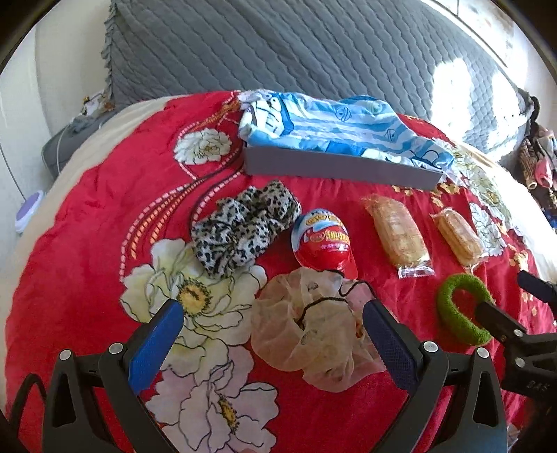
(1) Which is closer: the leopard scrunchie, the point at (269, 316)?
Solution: the point at (269, 316)
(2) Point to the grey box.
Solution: (341, 170)
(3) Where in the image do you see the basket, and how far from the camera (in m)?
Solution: basket not found
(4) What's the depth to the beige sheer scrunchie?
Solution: 0.113 m
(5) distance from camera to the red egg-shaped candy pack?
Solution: 0.163 m
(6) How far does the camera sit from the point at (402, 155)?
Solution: 0.303 m
